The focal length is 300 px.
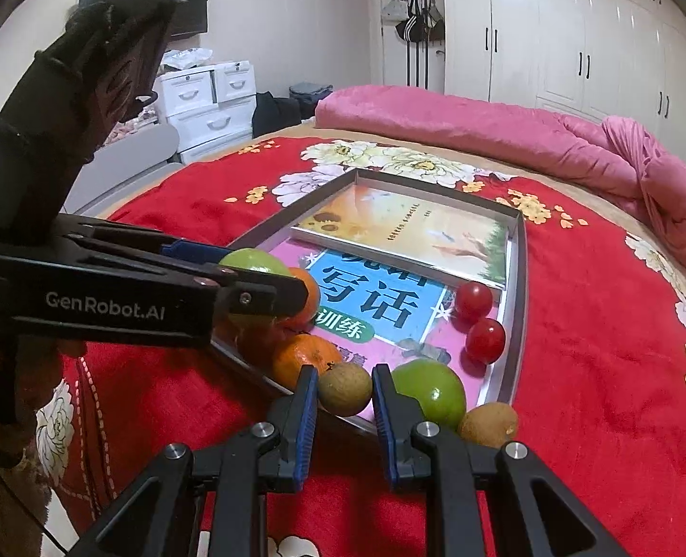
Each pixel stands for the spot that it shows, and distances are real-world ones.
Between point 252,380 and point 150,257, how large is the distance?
92 mm

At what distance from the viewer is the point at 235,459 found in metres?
0.061

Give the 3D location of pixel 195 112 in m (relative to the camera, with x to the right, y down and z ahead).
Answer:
(-0.715, -0.823, 1.130)

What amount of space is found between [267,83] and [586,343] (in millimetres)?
2358

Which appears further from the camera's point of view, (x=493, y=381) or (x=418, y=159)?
(x=418, y=159)

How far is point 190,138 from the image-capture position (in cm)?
117.1

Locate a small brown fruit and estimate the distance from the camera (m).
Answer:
(344, 388), 0.103 m

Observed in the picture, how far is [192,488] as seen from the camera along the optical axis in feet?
0.179

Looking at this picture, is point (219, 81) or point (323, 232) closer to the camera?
point (323, 232)

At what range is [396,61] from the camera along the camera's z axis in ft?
8.585

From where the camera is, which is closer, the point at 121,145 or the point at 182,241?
the point at 182,241

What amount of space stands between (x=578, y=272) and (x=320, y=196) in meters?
0.299

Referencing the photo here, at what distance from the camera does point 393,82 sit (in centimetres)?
280.4

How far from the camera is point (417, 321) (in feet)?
0.664

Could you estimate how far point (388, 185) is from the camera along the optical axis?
0.366 meters

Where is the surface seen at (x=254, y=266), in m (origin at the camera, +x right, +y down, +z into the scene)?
(-0.044, -0.006, 0.141)

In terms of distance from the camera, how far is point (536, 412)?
0.448ft
